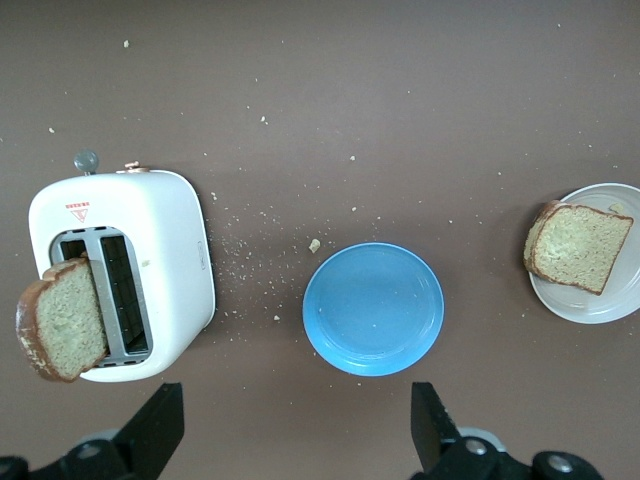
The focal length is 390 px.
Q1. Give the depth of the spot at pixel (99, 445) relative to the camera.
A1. Somewhere near 0.106 meters.

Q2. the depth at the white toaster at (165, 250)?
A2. Roughly 0.404 meters from the viewpoint.

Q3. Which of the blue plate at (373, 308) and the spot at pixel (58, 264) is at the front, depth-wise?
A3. The spot at pixel (58, 264) is the nearer one.

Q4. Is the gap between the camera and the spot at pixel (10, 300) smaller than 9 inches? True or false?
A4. False.

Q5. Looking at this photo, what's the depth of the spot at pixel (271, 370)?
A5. Depth: 0.587 meters.

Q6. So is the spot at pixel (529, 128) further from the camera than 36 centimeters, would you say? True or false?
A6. True.

